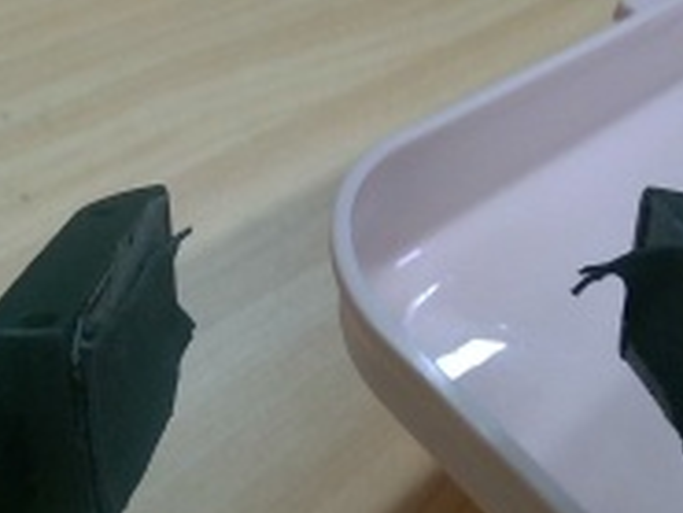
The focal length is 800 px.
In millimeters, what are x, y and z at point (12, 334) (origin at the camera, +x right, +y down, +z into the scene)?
(-30, 7, 73)

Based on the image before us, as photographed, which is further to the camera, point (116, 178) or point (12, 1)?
point (12, 1)

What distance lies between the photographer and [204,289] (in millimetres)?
220

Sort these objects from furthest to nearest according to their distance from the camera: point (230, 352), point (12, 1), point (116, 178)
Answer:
point (12, 1), point (116, 178), point (230, 352)

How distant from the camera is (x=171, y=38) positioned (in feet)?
0.875

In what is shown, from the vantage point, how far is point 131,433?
8.7 centimetres

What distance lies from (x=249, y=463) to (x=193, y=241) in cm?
6.6

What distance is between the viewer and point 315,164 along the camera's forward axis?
25.3 centimetres

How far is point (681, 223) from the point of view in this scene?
0.095 meters

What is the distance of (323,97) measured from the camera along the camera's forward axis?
269 millimetres

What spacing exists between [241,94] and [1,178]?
0.260ft

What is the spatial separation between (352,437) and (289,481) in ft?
0.067

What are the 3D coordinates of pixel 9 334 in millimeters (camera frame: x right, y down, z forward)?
(-30, 7, 73)

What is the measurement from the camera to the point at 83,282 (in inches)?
3.25

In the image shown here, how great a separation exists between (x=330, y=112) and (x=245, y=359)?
0.095 meters

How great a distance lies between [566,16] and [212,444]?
22.9 centimetres

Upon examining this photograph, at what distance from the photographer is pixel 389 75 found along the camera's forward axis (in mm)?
282

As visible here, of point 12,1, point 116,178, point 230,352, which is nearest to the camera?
point 230,352

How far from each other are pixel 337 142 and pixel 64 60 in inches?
3.52

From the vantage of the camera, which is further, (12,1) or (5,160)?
(12,1)

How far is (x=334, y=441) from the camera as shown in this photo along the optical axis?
205 mm

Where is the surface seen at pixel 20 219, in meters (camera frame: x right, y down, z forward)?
(-0.087, -0.010, 0.218)
